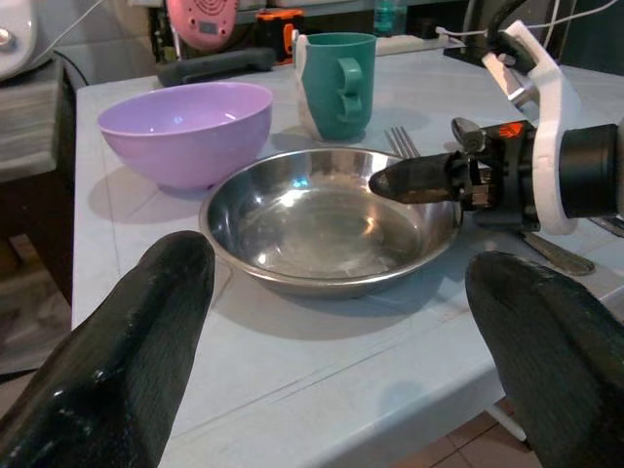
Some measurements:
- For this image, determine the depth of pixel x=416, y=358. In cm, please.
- Approx. 19.0 centimetres
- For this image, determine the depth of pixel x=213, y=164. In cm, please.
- Approx. 29.4 centimetres
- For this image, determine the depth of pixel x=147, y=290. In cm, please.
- Approx. 7.0 centimetres
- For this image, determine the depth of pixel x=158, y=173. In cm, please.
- Approx. 30.1 centimetres
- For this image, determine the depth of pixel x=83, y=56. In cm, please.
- Approx. 94.0 centimetres
